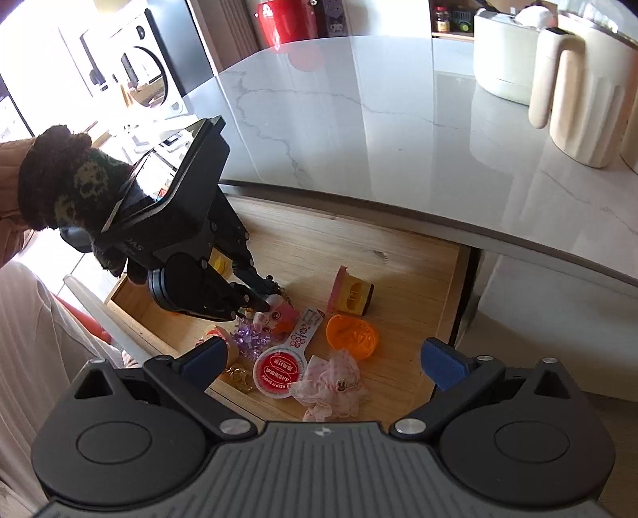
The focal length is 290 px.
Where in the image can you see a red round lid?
(276, 370)

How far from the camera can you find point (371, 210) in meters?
0.221

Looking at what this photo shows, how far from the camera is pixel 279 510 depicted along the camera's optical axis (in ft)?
0.116

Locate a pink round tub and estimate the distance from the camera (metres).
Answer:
(351, 297), 0.337 metres

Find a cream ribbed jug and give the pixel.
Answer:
(582,99)

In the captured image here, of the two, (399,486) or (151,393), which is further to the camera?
(151,393)

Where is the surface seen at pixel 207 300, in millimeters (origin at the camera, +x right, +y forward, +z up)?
(-83, 238, -32)

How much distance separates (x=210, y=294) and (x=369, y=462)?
21.6 cm

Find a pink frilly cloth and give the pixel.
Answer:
(330, 386)

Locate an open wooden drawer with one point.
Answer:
(419, 255)

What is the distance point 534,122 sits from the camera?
0.153 meters

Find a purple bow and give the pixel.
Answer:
(253, 339)

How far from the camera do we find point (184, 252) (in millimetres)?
215

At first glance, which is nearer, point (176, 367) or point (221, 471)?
point (221, 471)

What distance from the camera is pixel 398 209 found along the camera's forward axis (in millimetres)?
207

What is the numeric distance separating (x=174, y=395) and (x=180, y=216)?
4.71 inches

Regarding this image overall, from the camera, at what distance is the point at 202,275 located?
0.233m

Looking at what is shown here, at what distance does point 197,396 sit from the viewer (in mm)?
66

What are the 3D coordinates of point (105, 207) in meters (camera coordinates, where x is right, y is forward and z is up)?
(-0.153, 0.188, 0.041)

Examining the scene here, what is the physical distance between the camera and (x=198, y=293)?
228mm

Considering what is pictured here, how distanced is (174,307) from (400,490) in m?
0.202

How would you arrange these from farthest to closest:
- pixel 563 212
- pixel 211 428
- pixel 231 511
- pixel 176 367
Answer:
pixel 563 212 → pixel 176 367 → pixel 211 428 → pixel 231 511
